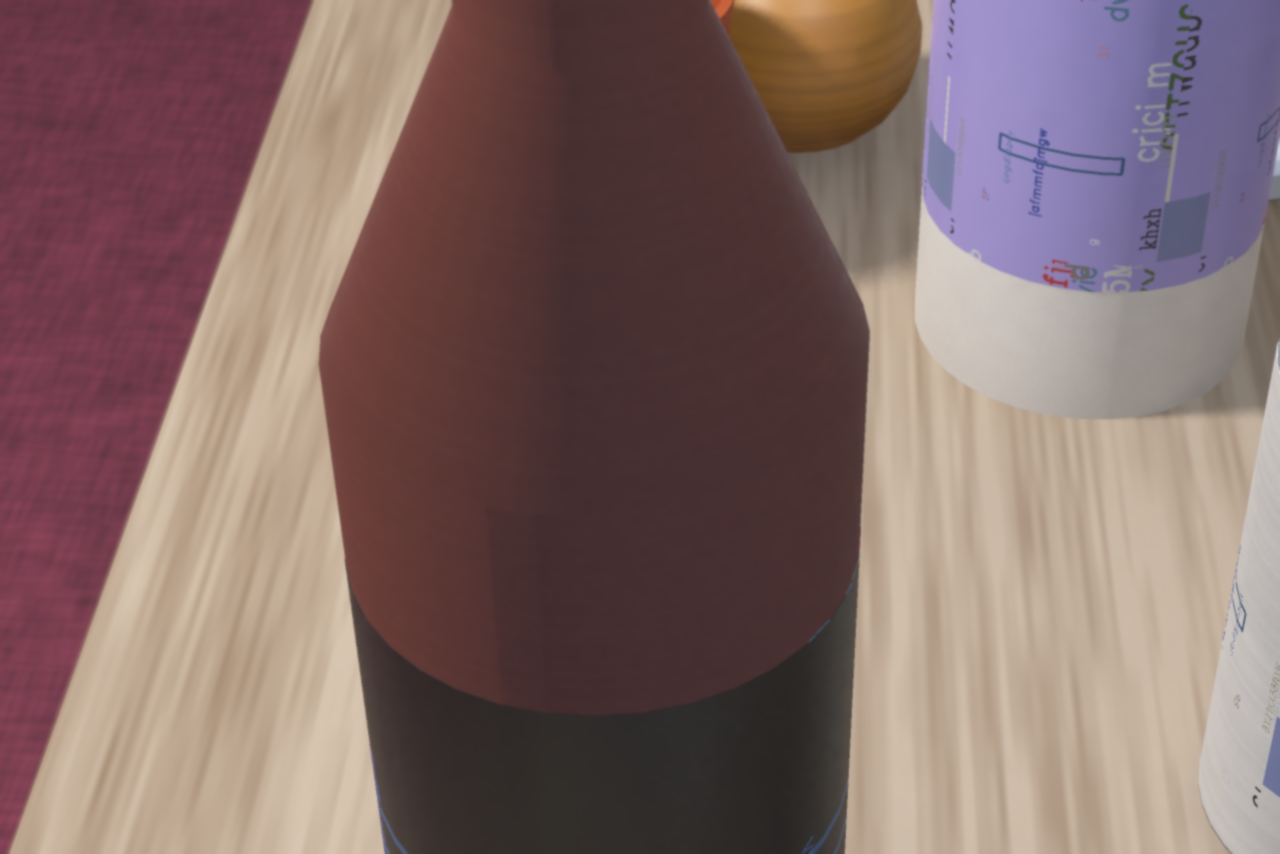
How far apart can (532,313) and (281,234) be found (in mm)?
399

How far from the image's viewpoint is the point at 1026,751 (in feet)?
1.686

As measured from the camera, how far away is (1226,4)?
1.741 feet

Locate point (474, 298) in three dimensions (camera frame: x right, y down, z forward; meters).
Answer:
(-0.020, -0.016, 0.292)

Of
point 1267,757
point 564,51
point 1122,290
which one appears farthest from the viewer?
point 1122,290

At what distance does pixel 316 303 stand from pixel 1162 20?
0.806 ft

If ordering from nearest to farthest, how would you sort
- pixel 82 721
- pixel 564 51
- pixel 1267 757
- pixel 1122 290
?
pixel 564 51, pixel 1267 757, pixel 82 721, pixel 1122 290

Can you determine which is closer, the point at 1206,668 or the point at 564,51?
the point at 564,51

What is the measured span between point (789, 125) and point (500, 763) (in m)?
0.375

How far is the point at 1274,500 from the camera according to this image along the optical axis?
43.4cm

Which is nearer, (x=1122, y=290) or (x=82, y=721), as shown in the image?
(x=82, y=721)

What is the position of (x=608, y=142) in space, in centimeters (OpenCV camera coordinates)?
(-0.4, -3.4, 28.3)

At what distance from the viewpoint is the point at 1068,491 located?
58.1 centimetres

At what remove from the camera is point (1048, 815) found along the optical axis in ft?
1.639

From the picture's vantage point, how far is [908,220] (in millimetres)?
674

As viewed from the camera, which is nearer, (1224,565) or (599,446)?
(599,446)

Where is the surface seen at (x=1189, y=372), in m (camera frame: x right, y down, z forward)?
(0.140, -0.014, 0.600)

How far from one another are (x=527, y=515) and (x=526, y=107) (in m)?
0.051

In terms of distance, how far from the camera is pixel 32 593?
1.476 m

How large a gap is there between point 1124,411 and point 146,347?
1173mm

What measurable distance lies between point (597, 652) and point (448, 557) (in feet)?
0.077

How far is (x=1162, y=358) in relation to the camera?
593mm

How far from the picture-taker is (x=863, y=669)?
1.754 feet
